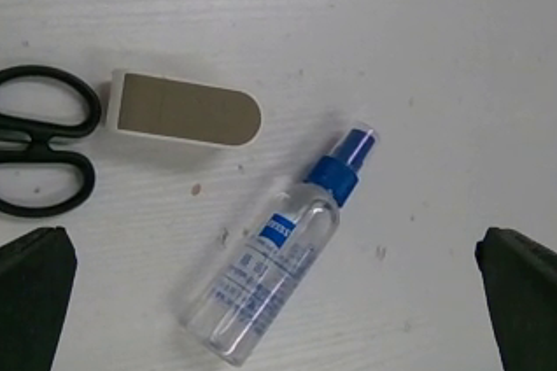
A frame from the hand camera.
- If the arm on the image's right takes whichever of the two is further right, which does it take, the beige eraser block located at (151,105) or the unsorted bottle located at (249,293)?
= the unsorted bottle
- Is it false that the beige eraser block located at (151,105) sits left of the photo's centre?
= no
